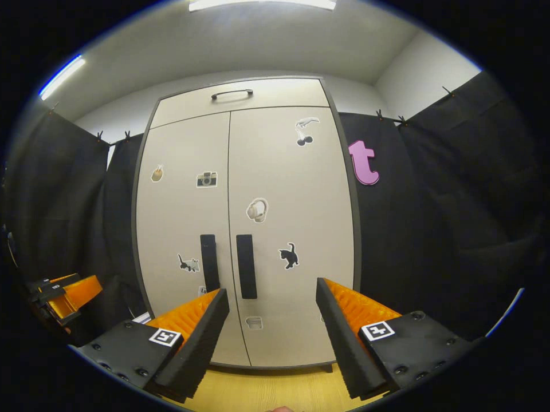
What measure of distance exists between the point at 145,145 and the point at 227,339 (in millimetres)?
643

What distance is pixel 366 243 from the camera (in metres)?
0.877

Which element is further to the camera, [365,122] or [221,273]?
[365,122]

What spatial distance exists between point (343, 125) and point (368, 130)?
0.180 meters

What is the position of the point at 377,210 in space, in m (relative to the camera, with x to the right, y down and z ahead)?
(0.565, 0.023, 0.899)

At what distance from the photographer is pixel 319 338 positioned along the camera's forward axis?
1.077 ft

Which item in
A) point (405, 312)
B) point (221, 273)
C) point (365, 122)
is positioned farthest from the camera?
point (365, 122)

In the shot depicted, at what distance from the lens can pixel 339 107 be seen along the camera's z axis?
4.725ft

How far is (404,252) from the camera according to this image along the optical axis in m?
0.783

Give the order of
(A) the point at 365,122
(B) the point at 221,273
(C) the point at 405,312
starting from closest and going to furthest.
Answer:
(B) the point at 221,273, (C) the point at 405,312, (A) the point at 365,122

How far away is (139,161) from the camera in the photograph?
1.304ft

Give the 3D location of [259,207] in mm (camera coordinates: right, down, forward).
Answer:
(-32, 3, 372)

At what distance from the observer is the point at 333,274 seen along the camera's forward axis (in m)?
0.346

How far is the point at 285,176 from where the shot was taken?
38.3 centimetres

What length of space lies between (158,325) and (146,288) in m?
0.404

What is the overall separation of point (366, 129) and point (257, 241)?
111.6 cm

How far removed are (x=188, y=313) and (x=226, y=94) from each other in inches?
22.99

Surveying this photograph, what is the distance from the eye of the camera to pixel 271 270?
0.352 metres

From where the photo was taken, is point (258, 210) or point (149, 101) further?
point (149, 101)

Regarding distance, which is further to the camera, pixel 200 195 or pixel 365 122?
pixel 365 122

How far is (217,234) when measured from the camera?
36.3 cm

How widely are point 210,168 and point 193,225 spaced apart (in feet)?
0.491

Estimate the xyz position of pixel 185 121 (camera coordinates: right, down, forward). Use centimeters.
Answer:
(-24.9, -27.5, 42.3)
